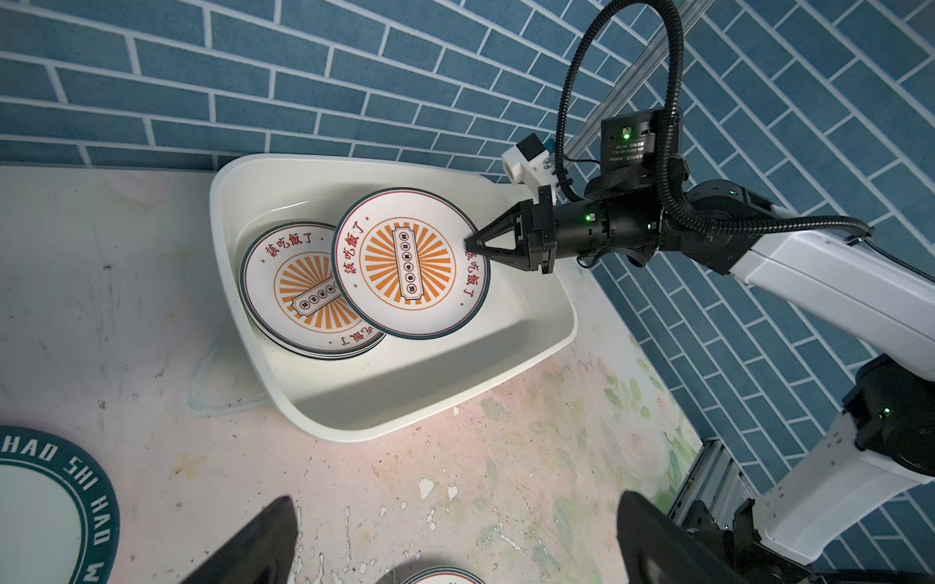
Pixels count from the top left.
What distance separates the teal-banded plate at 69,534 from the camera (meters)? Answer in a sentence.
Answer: The camera sees the teal-banded plate at 69,534 at a depth of 0.236 metres.
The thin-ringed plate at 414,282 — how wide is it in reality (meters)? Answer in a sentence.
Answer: The span of the thin-ringed plate at 414,282 from edge to edge is 0.155 metres.
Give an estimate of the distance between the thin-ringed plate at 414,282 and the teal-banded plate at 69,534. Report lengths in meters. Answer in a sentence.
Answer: A straight line from the thin-ringed plate at 414,282 to the teal-banded plate at 69,534 would be 0.324 metres long.
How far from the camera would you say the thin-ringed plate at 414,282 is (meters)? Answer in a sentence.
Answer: Measured from the camera, the thin-ringed plate at 414,282 is 0.366 metres away.
